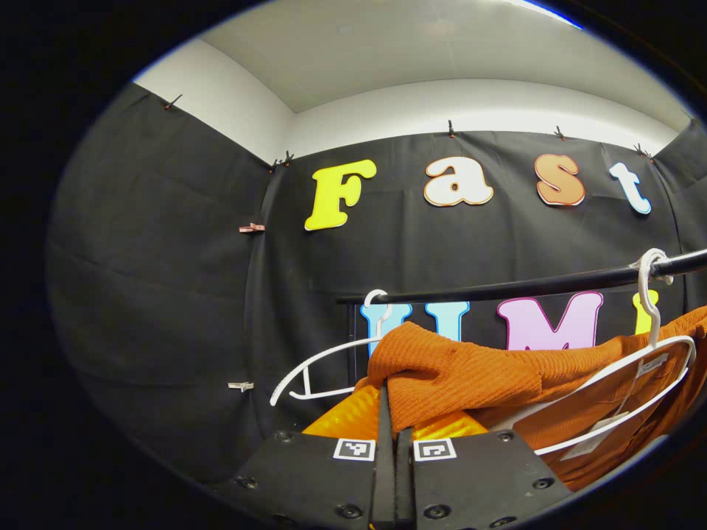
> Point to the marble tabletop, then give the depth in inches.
Not found
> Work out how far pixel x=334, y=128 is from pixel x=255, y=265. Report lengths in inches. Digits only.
59.2
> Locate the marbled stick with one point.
No marbled stick in view
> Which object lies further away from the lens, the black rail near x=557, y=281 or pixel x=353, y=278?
pixel x=353, y=278
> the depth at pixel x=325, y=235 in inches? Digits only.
35.0
